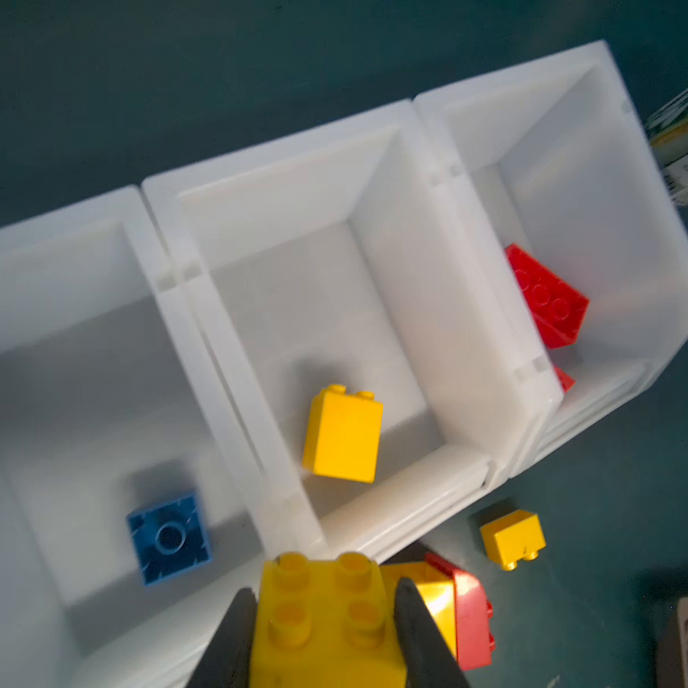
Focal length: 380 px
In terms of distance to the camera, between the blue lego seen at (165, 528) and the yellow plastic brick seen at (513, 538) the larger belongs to the yellow plastic brick.
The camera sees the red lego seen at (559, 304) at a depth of 9.6 in.
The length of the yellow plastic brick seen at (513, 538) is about 1.4 in.
